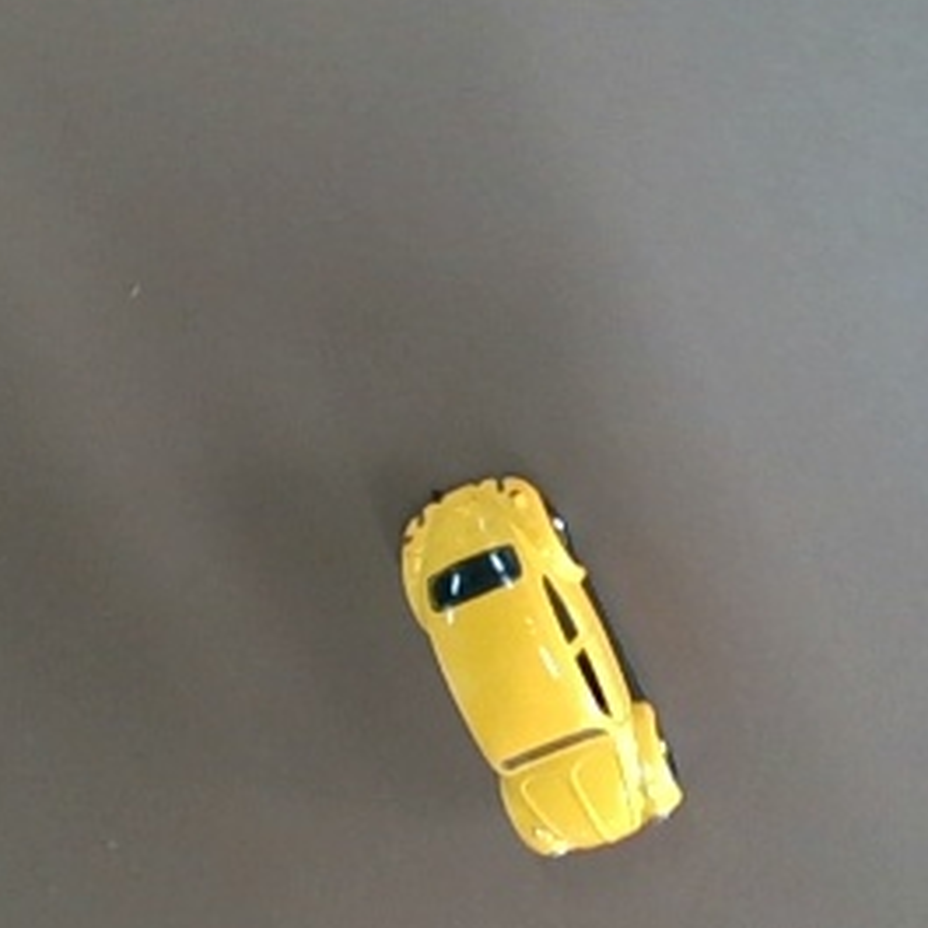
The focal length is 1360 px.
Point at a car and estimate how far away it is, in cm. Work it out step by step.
Pixel: (541, 719)
Endpoints: (451, 493), (619, 843)
Apparent size = √((619 - 451)² + (843 - 493)²) = 388 px
Actual size ≈ 10.6 cm
Distance = focal length · actual size / apparent size = 1360 · 10.6 / 388 = 37.2 cm
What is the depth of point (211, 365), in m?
0.39
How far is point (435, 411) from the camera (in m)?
0.38
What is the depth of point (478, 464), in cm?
38.3
